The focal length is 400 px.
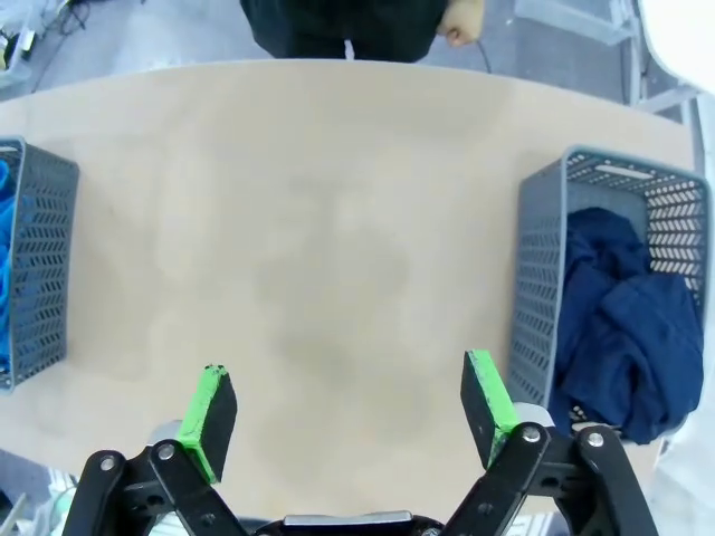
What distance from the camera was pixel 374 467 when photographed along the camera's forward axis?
0.481 metres

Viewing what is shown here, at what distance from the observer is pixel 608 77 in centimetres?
131.1

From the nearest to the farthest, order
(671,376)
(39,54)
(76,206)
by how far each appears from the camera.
(671,376) → (76,206) → (39,54)

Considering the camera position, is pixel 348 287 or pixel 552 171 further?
pixel 348 287

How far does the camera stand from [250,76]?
0.439 metres

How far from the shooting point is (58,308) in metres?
0.442

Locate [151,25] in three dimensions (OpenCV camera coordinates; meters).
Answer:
(-0.812, -0.999, 1.238)

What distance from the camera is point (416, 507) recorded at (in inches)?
19.18

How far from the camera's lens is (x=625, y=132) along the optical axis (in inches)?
17.66

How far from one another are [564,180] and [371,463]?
1.299 ft

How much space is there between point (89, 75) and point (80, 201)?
1291mm

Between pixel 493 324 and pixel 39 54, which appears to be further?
pixel 39 54

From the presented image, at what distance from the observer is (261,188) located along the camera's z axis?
1.477 ft

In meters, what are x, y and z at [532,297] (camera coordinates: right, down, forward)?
(0.184, 0.020, 0.402)

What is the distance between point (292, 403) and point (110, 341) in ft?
0.839

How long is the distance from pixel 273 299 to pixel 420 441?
0.251m

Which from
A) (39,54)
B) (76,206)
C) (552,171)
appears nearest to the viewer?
(552,171)

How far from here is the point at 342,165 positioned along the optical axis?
44.9 centimetres

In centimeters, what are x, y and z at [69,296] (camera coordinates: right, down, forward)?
(-39.1, 2.5, 45.8)

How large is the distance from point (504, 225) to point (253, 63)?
0.360m

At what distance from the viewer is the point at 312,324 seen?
1.521 feet

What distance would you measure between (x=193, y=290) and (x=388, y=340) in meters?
0.237

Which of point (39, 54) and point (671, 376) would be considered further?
point (39, 54)
